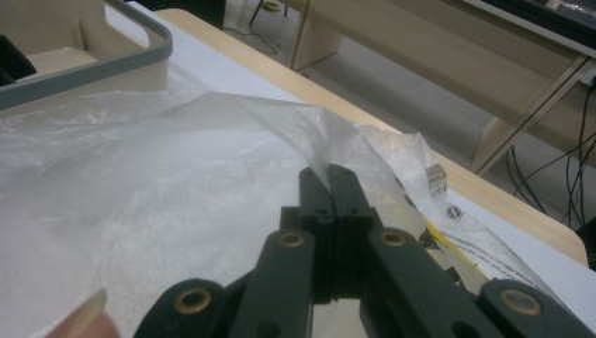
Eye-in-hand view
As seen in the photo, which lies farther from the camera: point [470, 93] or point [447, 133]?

point [447, 133]

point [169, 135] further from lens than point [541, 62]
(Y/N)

N

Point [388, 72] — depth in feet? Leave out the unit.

7.3

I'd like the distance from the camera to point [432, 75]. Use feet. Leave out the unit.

4.8

